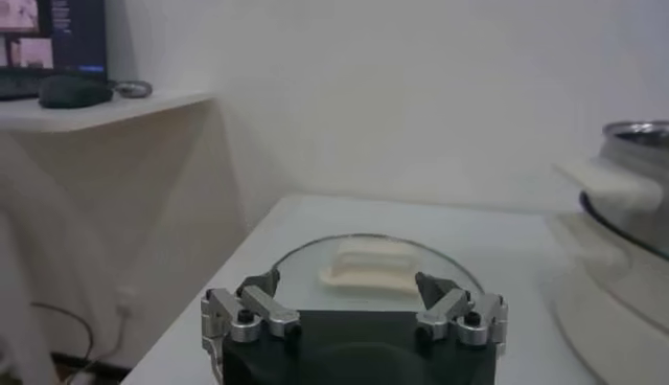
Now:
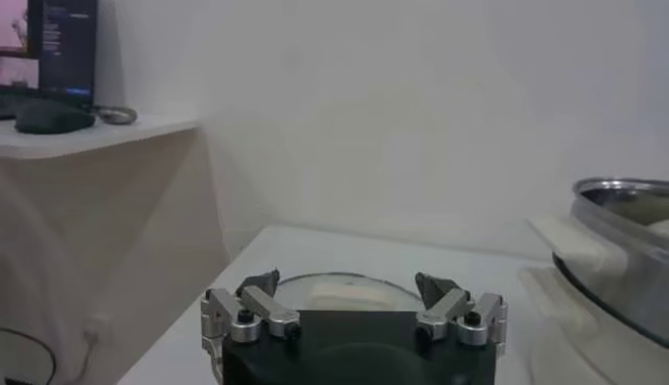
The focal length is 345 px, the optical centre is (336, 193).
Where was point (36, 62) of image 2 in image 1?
[48, 41]
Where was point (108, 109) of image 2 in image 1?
[124, 83]
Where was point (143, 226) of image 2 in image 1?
[165, 201]
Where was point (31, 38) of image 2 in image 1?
[41, 17]
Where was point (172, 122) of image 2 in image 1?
[187, 95]
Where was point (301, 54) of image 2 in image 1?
[312, 17]
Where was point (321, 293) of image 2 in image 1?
[347, 249]
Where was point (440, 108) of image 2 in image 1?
[457, 65]
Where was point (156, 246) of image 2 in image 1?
[178, 220]
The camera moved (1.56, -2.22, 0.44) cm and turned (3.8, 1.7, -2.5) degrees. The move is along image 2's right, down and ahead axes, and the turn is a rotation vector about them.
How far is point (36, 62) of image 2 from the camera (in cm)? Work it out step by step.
Match in image 1: (48, 41)
Lens distortion: small
Corrected for the turn = (48, 41) rotated by (-3.8, -1.7, 2.5) degrees = (45, 52)
Parallax in y = 52 - 62 = -10 px
Pixels from centre = 52 - 193 = -141 px
Depth = (focal length * move down - pixels from centre * move ahead) / parallax = (345 * (-2.22) - (-141) * 0.44) / (-10) = (-765.9 - (-62.04)) / (-10) = -703.86 / (-10) = 70.4 cm
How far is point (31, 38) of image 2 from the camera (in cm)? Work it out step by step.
Match in image 1: (41, 17)
Lens distortion: small
Corrected for the turn = (41, 17) rotated by (-3.8, -1.7, 2.5) degrees = (40, 28)
Parallax in y = 28 - 38 = -10 px
Pixels from centre = 28 - 193 = -165 px
Depth = (focal length * move down - pixels from centre * move ahead) / parallax = (345 * (-2.22) - (-165) * 0.44) / (-10) = (-765.9 - (-72.6)) / (-10) = -693.3 / (-10) = 69.3 cm
